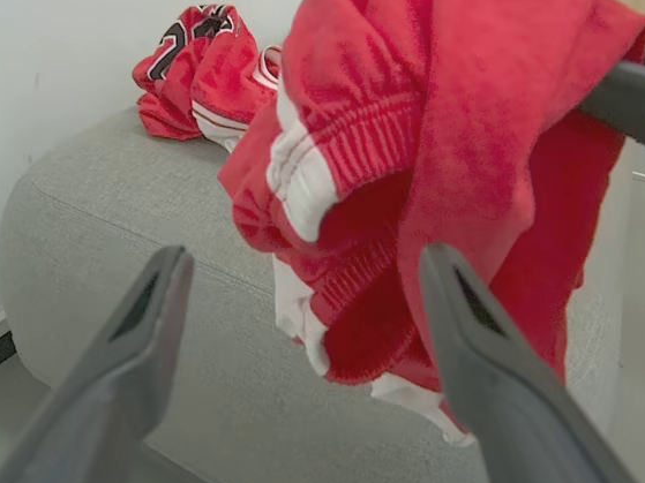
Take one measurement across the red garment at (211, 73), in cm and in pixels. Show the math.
Real size ~ 13.2 cm
Opposite edges: (159, 136), (248, 31)
Apparent size = sqrt((248 - 159)**2 + (136 - 31)**2) = 138 px
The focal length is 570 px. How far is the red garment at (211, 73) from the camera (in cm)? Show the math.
Depth = focal length * real size / apparent size = 570 * 13.2 / 138 = 54.5 cm
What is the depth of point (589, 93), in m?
0.15
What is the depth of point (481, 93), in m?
0.13
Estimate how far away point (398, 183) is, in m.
0.14
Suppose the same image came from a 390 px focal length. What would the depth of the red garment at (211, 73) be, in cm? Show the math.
Depth = focal length * real size / apparent size = 390 * 13.2 / 138 = 37.3 cm
